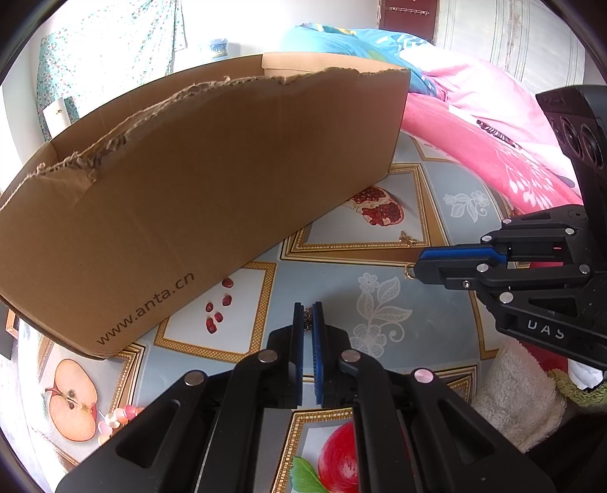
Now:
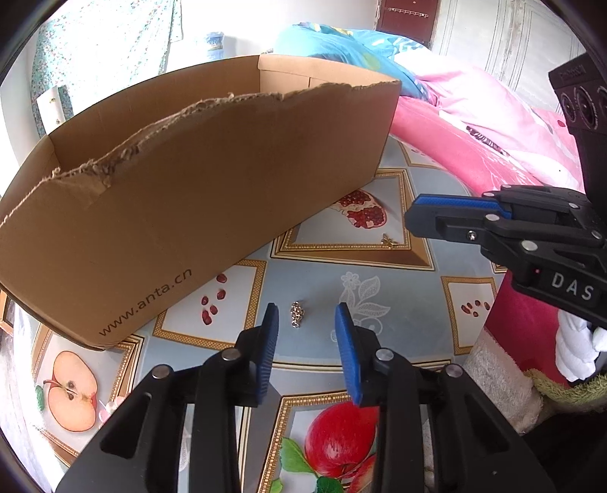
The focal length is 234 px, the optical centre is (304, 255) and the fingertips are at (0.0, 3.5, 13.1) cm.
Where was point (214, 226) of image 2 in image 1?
[216, 225]
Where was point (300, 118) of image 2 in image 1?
[306, 106]
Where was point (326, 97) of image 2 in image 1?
[332, 83]
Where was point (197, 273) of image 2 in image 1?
[200, 277]
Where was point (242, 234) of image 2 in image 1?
[248, 234]
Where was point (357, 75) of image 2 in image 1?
[364, 64]
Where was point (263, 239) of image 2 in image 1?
[272, 240]
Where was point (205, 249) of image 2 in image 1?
[207, 251]
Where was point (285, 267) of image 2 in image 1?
[297, 270]
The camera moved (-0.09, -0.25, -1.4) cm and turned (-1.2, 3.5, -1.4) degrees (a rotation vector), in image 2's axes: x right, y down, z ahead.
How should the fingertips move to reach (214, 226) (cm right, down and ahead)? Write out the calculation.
Match in image 1: (216, 225)
Lens distortion: small
Without the rotation = (216, 225) rotated by (1.2, -3.5, 1.4) degrees = (200, 217)
Shift in x = 200 - 214 = -14 px
Pixels from centre = 200 - 304 = -104 px
Depth = (focal length * move right - pixels from centre * move ahead) / shift = (234 * (-0.09) - (-104) * (-1.4)) / (-14) = (-21.06 - 145.6) / (-14) = -166.66 / (-14) = 11.9 cm
Right of the camera: about -4.8 cm
Down from the camera: about -1.6 cm
Offset = (right, down, depth) - fingertips = (-4.8, -1.6, 11.9) - (0.0, 3.5, 13.1) = (-4.8, -5.1, -1.2) cm
Between the fingers? no
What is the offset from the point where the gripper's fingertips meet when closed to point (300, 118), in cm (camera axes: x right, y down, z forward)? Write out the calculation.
Match in image 1: (306, 106)
Lens distortion: too large to triangulate
Depth: about 11.2 cm
Right of the camera: about -0.2 cm
Down from the camera: about -7.5 cm
Offset = (right, down, depth) - fingertips = (-0.2, -7.5, 11.2) - (0.0, 3.5, 13.1) = (-0.2, -11.0, -1.9) cm
Between the fingers? no
